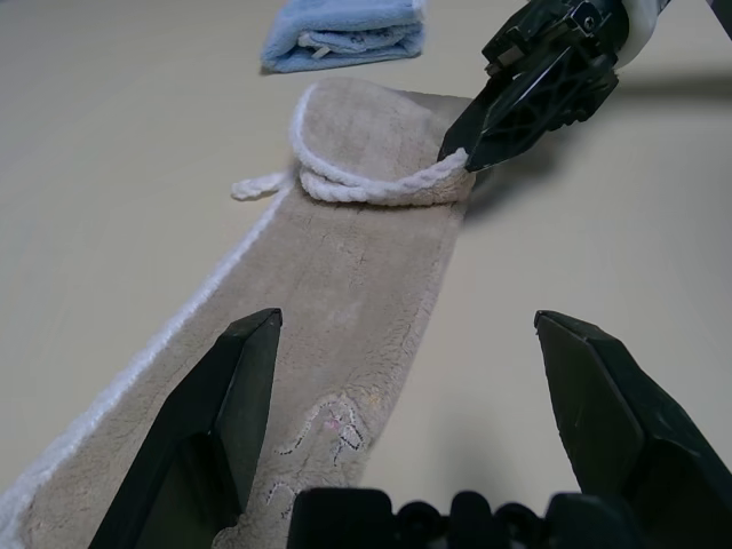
Can you tell if pixel (660,33) is closer to the camera than pixel (527,334)? Write 1 for yes and 0 for no.
0
Can you tell if pixel (173,151) is closer to the camera than pixel (710,421)? Write 1 for yes and 0 for no.
0
Can you tell if pixel (674,358) is closer to the camera than pixel (579,397)? Write 1 for yes and 0 for no.
0
Camera-to-pixel (96,482) range?
183 millimeters
How far off is pixel (96,482) from pixel (173,151)?
281 millimeters
How far is pixel (579,397) from pixel (674,358)?
130 millimeters
How far is pixel (527,334) to pixel (710,421)?
74 millimeters
